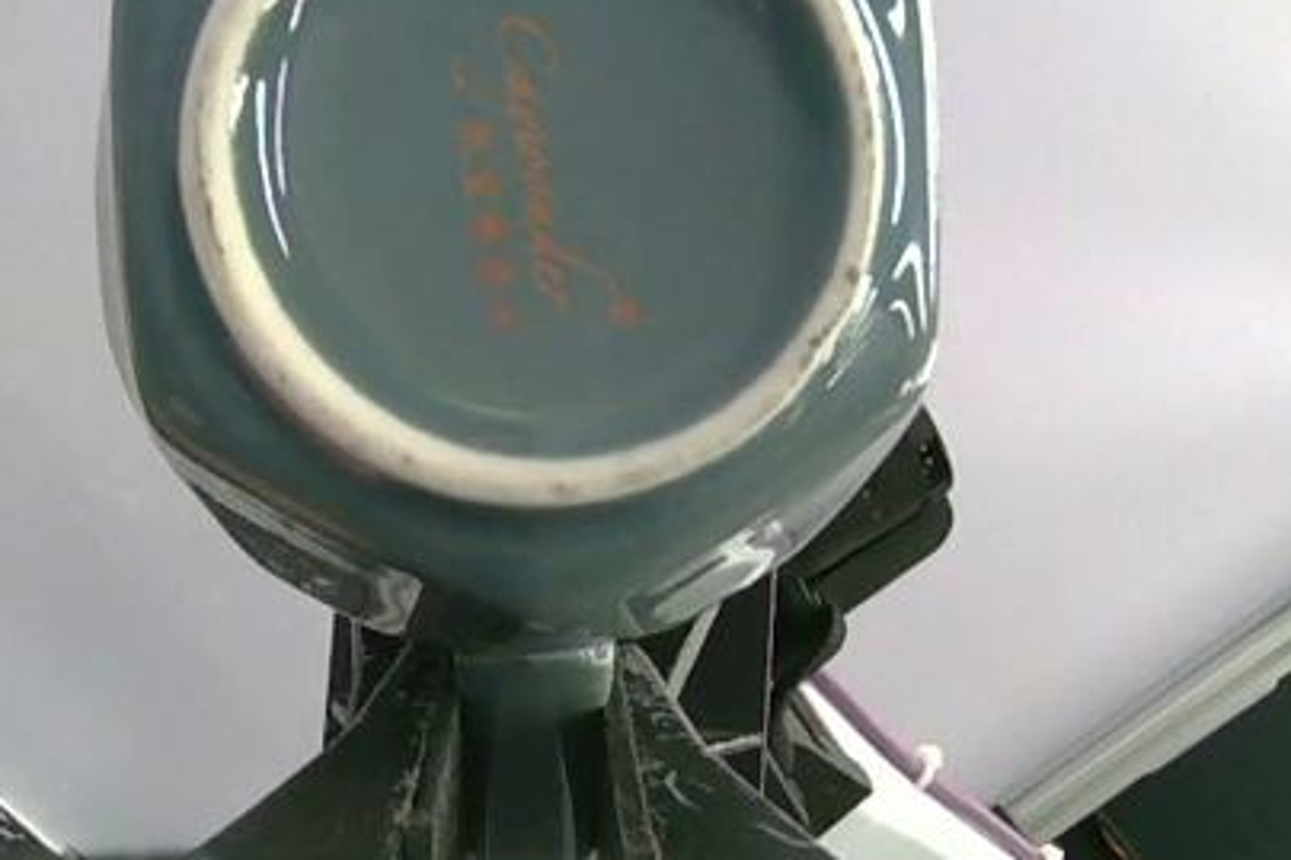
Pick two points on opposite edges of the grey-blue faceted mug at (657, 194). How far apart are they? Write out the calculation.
Physical span ≈ 6.7 cm
Edge pixels: (219, 513), (925, 1)
Span in the image = sqrt((925 - 219)^2 + (513 - 1)^2) = 872 px
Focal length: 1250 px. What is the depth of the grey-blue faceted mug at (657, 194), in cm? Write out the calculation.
Depth = focal length * physical span / span in the image = 1250 * 6.7 / 872 = 9.6 cm
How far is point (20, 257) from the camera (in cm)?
66.4
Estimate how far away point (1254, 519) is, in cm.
77.1
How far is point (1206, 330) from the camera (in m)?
0.727
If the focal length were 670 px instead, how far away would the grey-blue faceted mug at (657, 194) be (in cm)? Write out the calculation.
Depth = focal length * physical span / span in the image = 670 * 6.7 / 872 = 5.1 cm
